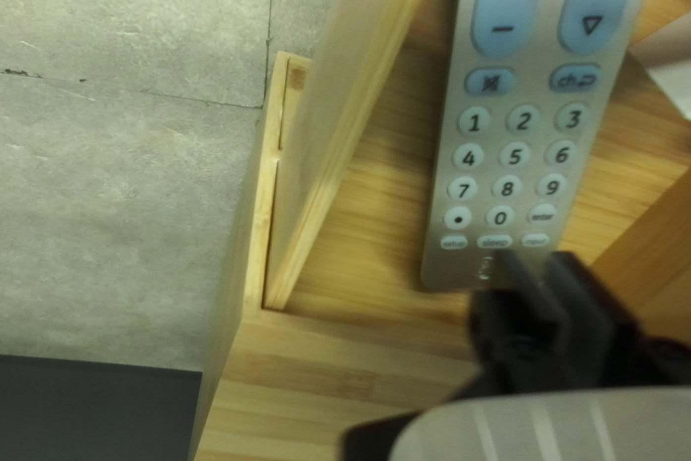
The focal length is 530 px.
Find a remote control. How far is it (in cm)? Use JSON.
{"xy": [537, 55], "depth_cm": 14.5}
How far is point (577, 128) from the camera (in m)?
0.159
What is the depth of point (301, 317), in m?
0.166
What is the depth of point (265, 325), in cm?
16.0
